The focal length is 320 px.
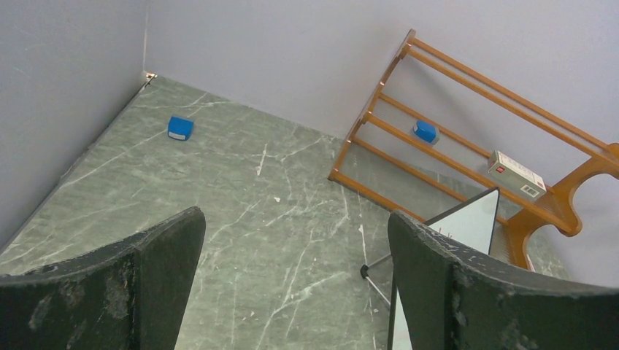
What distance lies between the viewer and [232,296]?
44.0 cm

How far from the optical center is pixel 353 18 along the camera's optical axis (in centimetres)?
63.8

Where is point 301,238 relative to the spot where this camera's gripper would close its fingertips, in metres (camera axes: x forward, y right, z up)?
(0.408, -0.007, -0.090)

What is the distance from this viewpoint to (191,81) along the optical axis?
73.9 cm

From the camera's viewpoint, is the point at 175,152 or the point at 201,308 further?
the point at 175,152

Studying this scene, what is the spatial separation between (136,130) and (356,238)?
0.460 m

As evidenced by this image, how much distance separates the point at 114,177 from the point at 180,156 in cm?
11.6

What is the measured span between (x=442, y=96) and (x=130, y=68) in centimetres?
68.8

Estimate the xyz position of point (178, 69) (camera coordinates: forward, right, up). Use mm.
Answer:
(721, -300, 248)

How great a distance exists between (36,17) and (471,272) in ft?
1.590

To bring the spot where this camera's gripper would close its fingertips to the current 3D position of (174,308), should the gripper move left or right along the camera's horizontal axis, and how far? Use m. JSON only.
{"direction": "left", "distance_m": 0.043}

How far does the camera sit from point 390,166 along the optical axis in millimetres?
824

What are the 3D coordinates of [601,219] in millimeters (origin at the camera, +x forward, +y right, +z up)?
(812, 762, -111)

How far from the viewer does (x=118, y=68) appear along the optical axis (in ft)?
1.918

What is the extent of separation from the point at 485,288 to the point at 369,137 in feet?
2.558

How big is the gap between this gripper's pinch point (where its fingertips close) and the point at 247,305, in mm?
343

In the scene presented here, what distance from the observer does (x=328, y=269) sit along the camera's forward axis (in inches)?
21.02

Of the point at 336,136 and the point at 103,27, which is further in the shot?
the point at 336,136

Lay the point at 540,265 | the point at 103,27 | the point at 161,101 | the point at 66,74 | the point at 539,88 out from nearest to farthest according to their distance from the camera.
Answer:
1. the point at 66,74
2. the point at 103,27
3. the point at 161,101
4. the point at 539,88
5. the point at 540,265

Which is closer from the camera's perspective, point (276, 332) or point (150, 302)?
point (150, 302)

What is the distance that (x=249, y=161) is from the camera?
2.099 feet

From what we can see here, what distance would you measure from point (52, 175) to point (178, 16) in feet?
1.304

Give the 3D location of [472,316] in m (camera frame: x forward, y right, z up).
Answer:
(0.073, 0.038, -0.033)

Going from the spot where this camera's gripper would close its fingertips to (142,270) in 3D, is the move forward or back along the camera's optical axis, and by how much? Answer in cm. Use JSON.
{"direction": "back", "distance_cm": 5.6}

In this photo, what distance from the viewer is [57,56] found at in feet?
1.319

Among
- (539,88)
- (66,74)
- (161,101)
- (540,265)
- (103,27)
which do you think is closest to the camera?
(66,74)

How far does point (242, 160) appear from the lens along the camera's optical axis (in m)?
0.635
